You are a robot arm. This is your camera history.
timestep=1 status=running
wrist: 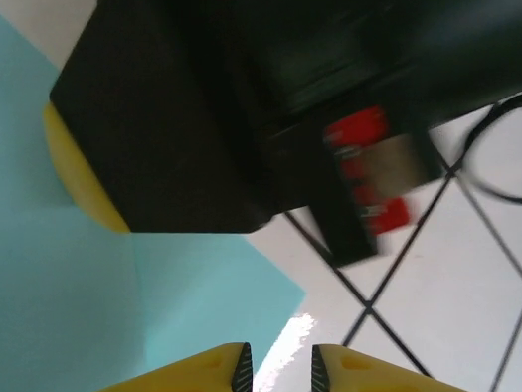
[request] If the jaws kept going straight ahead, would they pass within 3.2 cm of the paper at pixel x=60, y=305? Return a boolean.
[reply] False
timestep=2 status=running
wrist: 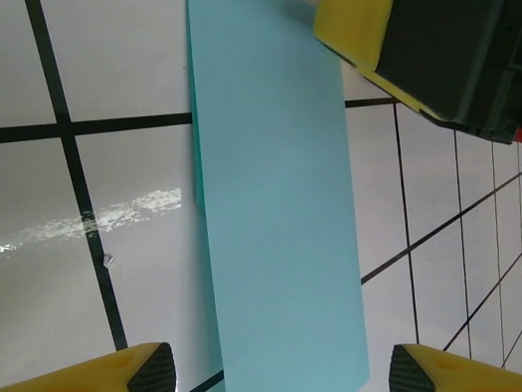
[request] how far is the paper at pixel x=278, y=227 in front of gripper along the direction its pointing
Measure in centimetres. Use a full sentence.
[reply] Only counting the approach direction, the paper at pixel x=278, y=227 is forward of the fingertip plane by 8.2 cm.
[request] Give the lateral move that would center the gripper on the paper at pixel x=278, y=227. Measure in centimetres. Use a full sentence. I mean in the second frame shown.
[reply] The side offset from the fingertips to the paper at pixel x=278, y=227 works out to 0.1 cm left.
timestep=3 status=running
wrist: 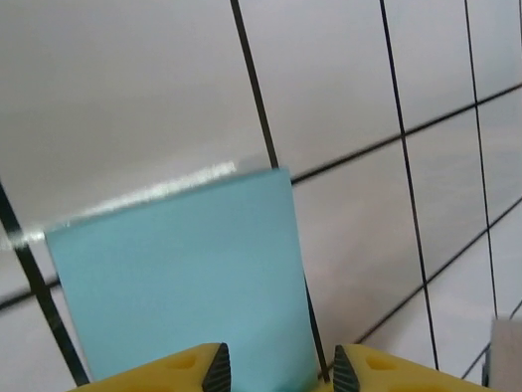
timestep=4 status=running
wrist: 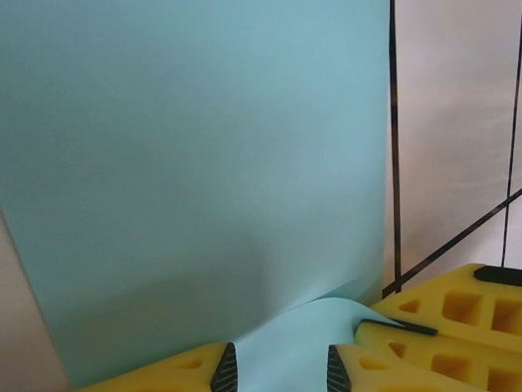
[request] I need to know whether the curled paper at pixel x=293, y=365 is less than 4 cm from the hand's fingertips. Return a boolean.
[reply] True
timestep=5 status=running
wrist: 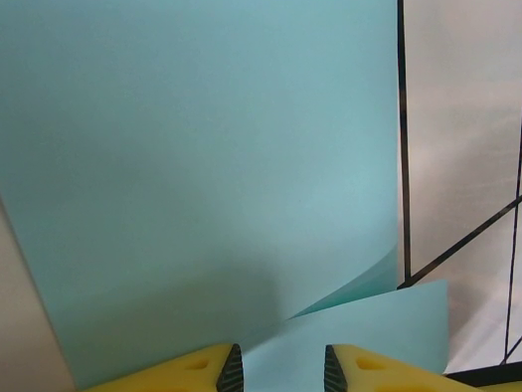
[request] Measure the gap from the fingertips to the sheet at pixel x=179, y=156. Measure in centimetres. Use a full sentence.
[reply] The sheet at pixel x=179, y=156 sits 5.3 cm from the gripper's fingertips.
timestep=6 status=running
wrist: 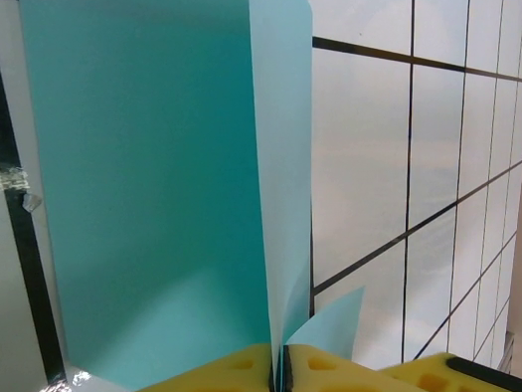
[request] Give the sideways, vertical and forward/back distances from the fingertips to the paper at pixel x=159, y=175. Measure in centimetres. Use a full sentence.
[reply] For the tool tip to get to the paper at pixel x=159, y=175, move it 3.2 cm left, 3.6 cm up and 2.9 cm forward.
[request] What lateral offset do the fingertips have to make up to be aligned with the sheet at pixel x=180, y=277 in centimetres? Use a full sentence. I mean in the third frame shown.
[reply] Relative to the jaws, the side-to-side position of the sheet at pixel x=180, y=277 is 3.8 cm left.
